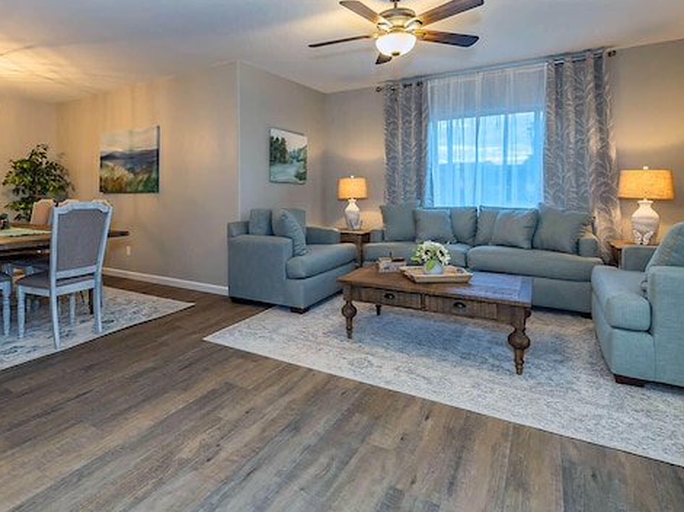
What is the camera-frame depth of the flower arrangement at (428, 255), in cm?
299.2
